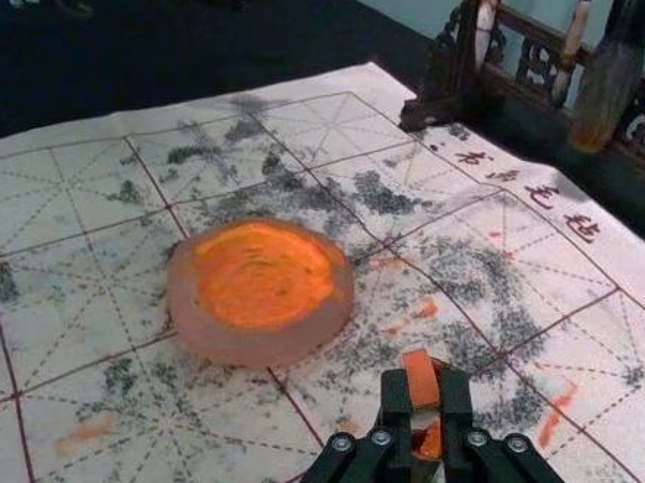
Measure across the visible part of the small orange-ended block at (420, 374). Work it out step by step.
True size: about 1.5 cm
Edge pixels: (416, 352), (428, 408)
Size in the image = sqrt((428 - 416)^2 + (408 - 352)^2) = 57 px
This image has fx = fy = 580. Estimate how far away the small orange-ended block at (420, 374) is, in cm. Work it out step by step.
Distance = focal length * true size / size in the image = 580 * 1.5 / 57 = 15.3 cm
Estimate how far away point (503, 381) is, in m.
0.274
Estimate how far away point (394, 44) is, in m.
0.624
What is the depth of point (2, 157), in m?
0.386
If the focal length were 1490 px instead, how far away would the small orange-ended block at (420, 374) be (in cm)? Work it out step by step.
Distance = focal length * true size / size in the image = 1490 * 1.5 / 57 = 39.2 cm
